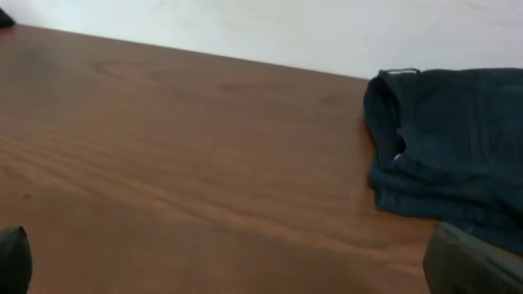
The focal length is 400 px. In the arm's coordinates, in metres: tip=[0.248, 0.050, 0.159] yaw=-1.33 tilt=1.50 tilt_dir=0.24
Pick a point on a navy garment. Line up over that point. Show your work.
Navy garment: pixel (498, 156)
Going straight down, the gripper lands: below the picture
Error right in the picture ≈ 0.280 m
Error up in the picture ≈ 0.266 m
Picture right, in the arm's axes = (cos(yaw), sin(yaw)) = (cos(-1.33), sin(-1.33)) = (0.238, -0.971)
Picture up, in the arm's axes = (-sin(yaw), cos(yaw)) = (0.971, 0.238)
Move = error right · picture right + error up · picture up = 0.280 · (0.238, -0.971) + 0.266 · (0.971, 0.238) = (0.325, -0.209) m
Target = tip + move = (0.248, 0.050) + (0.325, -0.209) = (0.573, -0.159) m
Length of the move = √(0.325² + (-0.209)²) = 0.386 m
Lined up already (within 0.02 m)? 0.386 ≥ 0.02, so no
